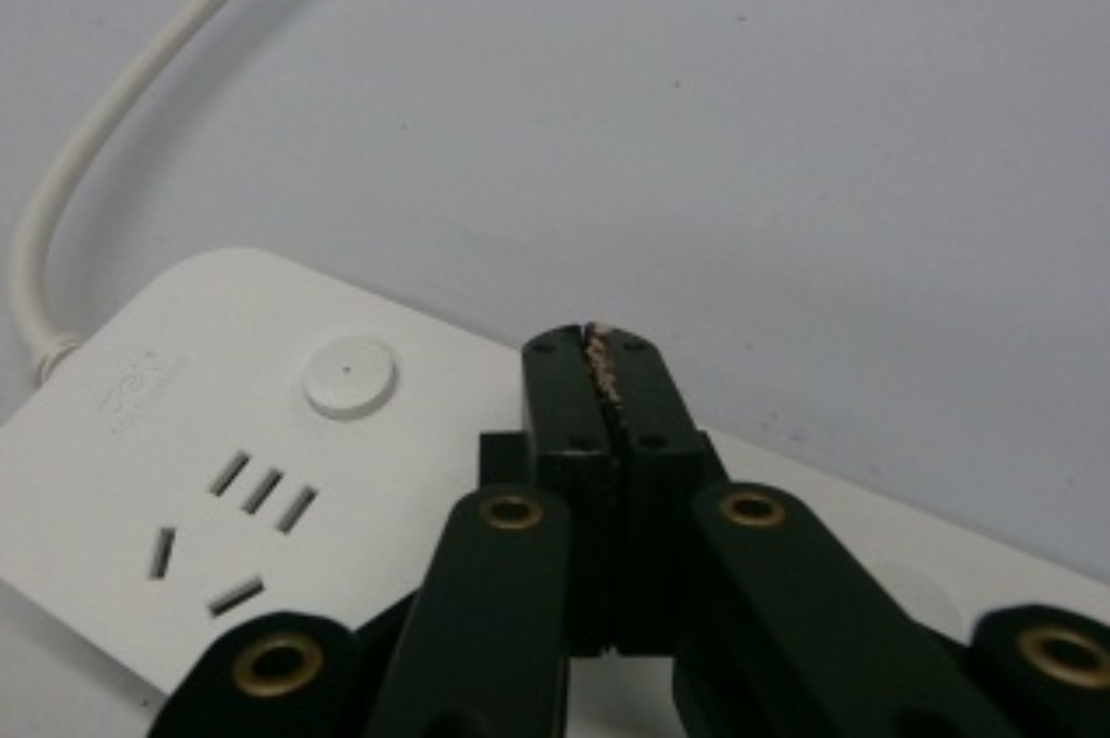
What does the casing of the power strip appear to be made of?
White plastic
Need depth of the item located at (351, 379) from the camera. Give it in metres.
roughly 0.118 m
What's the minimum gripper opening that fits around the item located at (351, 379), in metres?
roughly 0.014 m
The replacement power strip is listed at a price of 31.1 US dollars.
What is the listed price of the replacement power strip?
The replacement power strip is listed at 31.1 US dollars.
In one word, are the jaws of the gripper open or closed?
Closed
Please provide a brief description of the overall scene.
A dark robotic gripper with brass-coloured rings at its joints extends over a white power strip. The power strip rests on a pale, plain surface, with its thick white cable curving away at the upper left. Several socket slots and a raised round control are visible on the strip.
